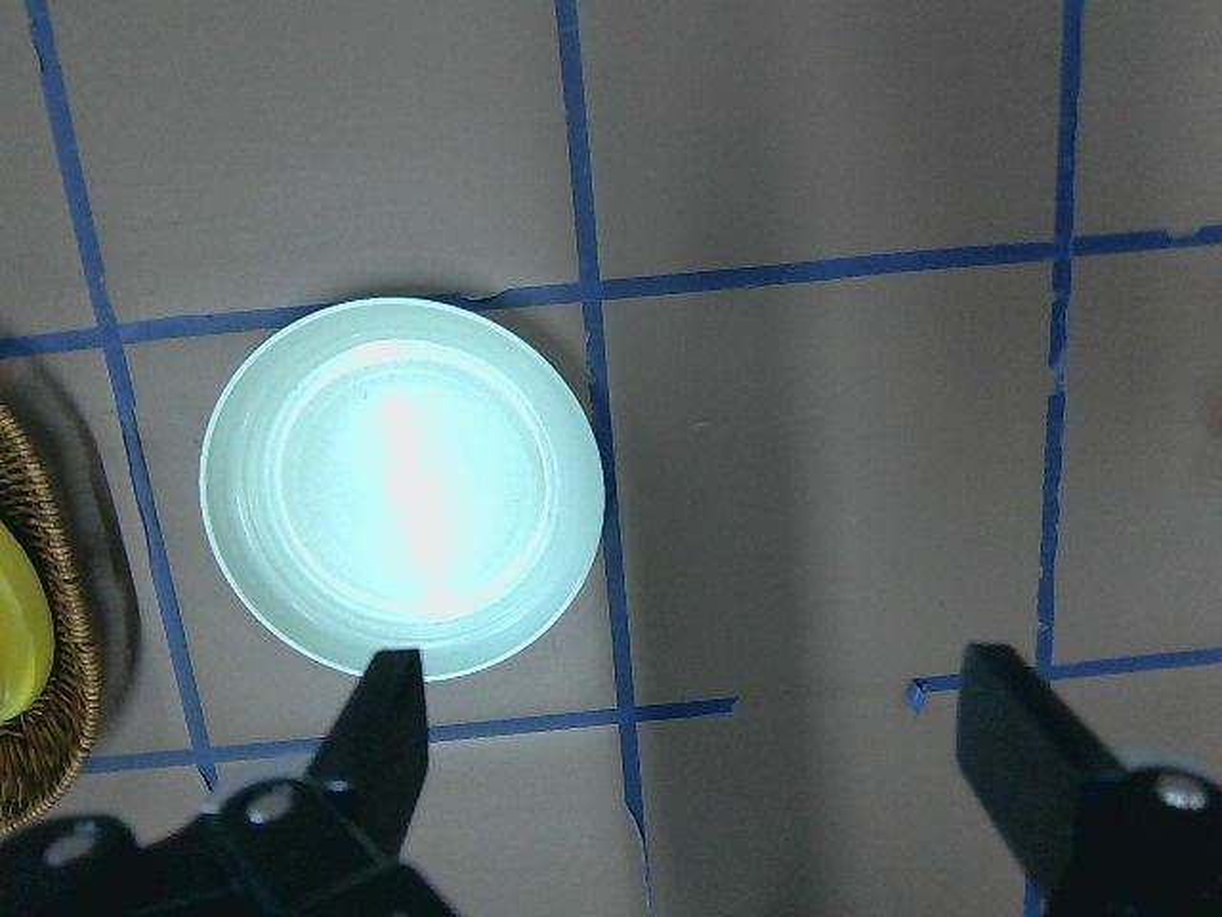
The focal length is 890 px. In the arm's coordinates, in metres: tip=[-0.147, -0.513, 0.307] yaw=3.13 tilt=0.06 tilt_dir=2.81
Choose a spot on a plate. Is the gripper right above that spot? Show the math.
Plate: pixel (401, 472)
Where the gripper would land: (626, 397)
Gap right in the image ~ -0.116 m
Gap up in the image ~ -0.035 m
Image right, in the arm's axes = (cos(yaw), sin(yaw)) = (cos(3.13), sin(3.13)) = (-1.000, 0.012)
Image up, in the arm's axes = (-sin(yaw), cos(yaw)) = (-0.012, -1.000)
Move = gap right * image right + gap up * image up = -0.116 * (-1.000, 0.012) + (-0.035) * (-0.012, -1.000) = (0.116, 0.034) m
New position = tip + move = (-0.147, -0.513) + (0.116, 0.034) = (-0.031, -0.479) m
Length of the move = sqrt(0.116**2 + 0.034**2) = 0.121 m
Lined up (within 0.02 m)? 0.121 >= 0.02, so no
